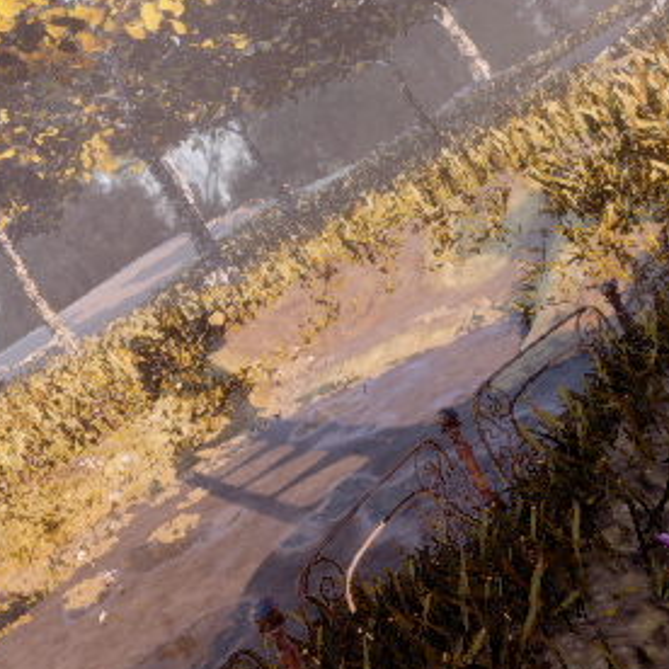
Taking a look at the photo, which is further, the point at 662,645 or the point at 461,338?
the point at 461,338

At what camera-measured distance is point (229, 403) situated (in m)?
16.1

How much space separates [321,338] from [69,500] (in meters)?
6.54

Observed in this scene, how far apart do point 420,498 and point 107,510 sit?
834cm

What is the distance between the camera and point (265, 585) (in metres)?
8.04

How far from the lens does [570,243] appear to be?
11155 mm

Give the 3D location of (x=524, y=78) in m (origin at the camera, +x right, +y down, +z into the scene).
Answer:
(11.72, -16.18, 48.14)

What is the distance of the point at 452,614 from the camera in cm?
406

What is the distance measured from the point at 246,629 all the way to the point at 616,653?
4.60 meters

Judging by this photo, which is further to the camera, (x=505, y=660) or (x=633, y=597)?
(x=633, y=597)

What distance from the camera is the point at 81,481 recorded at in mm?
15248

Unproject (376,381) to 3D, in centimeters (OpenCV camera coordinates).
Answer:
(67, 75, 1369)

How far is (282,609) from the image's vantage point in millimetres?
7360

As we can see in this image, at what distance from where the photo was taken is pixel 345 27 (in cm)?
4167

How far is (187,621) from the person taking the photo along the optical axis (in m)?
8.14

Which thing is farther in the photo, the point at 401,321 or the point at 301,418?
the point at 401,321

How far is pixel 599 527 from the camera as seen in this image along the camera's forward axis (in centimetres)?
441

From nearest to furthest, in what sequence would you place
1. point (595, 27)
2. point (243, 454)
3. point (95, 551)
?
point (95, 551)
point (243, 454)
point (595, 27)

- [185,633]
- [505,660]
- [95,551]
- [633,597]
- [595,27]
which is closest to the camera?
[505,660]

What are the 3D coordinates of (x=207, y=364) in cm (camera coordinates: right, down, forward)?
(-290, 60, 1724)

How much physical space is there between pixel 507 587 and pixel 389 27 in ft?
126

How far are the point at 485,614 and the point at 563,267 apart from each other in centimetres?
778

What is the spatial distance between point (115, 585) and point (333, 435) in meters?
3.70
